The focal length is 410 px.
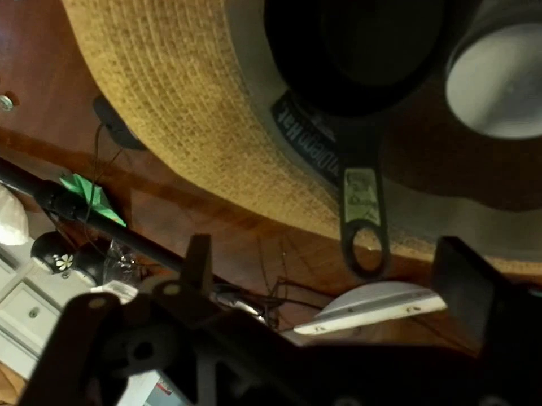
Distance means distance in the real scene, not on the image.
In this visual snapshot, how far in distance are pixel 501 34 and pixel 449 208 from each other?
0.10 meters

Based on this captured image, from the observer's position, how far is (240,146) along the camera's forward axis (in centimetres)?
19.4

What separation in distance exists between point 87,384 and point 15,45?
0.42 metres

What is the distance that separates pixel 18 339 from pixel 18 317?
82mm

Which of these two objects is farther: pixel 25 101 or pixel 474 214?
pixel 25 101

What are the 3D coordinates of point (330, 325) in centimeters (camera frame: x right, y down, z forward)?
(5.6, 11.8, 40.0)

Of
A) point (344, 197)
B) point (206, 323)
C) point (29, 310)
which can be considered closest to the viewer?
point (206, 323)

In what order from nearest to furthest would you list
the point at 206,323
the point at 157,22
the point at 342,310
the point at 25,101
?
the point at 206,323 → the point at 157,22 → the point at 342,310 → the point at 25,101

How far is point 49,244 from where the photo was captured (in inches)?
24.16

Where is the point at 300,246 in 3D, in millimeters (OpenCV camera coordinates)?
(30, 45, 437)

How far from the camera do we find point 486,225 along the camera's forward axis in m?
0.20

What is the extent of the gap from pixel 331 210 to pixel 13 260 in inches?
63.42

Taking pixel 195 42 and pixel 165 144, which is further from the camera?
pixel 165 144

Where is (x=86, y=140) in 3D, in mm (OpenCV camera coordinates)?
(-206, -70, 449)

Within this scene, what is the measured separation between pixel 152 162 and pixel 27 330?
1360mm

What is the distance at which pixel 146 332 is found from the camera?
0.11m

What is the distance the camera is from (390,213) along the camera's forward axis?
205 millimetres

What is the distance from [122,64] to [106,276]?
47.2 centimetres

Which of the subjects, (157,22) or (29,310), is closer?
(157,22)

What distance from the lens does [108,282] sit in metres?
0.58

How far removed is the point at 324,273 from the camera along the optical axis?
44.8 cm

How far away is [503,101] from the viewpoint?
0.14 m

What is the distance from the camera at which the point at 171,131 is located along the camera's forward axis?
0.633 feet
